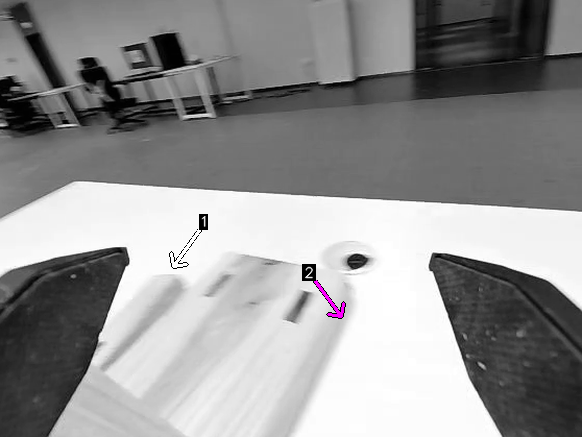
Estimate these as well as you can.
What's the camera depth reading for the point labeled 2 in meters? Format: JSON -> {"value_m": 0.260}
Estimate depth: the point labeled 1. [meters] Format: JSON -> {"value_m": 0.383}
